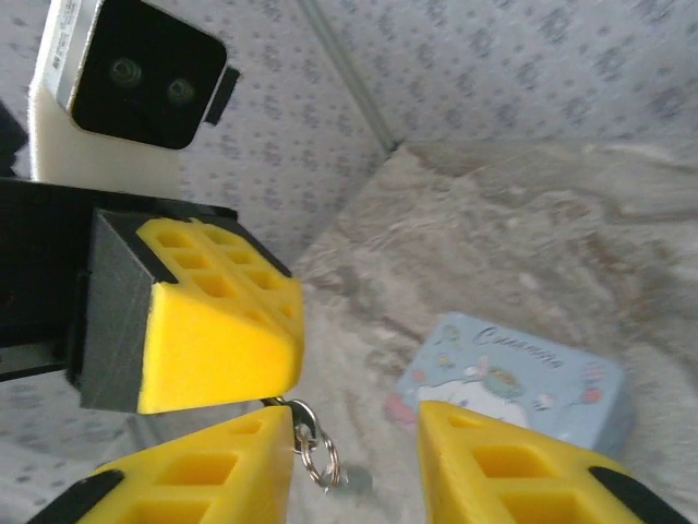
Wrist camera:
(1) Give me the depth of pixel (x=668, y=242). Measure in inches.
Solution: 17.7 in
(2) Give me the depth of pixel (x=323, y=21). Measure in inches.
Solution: 32.1 in
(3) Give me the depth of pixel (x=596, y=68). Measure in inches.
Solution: 22.1 in
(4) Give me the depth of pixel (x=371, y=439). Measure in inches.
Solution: 18.9 in
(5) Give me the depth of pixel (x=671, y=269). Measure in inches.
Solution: 16.9 in
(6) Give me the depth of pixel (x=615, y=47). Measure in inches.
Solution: 20.8 in
